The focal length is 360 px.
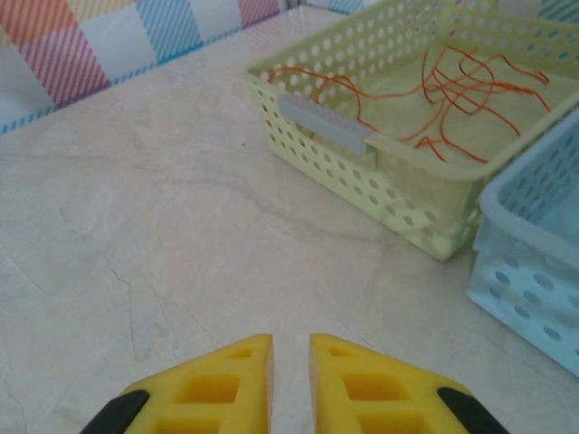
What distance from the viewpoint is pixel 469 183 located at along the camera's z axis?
0.169 m

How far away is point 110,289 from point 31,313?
60 millimetres

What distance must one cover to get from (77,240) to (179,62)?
1.140 feet

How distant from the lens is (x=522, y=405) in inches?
6.78

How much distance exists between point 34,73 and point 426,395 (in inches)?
24.86

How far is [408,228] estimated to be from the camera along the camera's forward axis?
23.6 cm

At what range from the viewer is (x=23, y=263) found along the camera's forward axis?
0.962 feet

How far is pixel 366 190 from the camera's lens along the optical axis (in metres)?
0.247

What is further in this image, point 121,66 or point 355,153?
point 121,66

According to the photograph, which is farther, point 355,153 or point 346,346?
point 355,153

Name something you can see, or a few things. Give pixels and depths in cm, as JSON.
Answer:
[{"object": "blue basket", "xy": [534, 235], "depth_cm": 13.8}, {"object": "yellow-green basket", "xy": [326, 122], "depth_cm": 21.7}]

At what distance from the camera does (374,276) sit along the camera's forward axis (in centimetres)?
23.4

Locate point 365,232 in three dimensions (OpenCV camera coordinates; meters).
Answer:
(0.058, 0.011, 0.260)

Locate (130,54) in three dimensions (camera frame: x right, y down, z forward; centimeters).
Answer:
(-24.8, -26.3, 56.6)

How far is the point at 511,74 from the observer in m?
0.365

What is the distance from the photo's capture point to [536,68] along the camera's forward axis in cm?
36.0

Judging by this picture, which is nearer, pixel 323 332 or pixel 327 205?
pixel 323 332

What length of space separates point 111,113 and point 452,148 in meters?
0.406
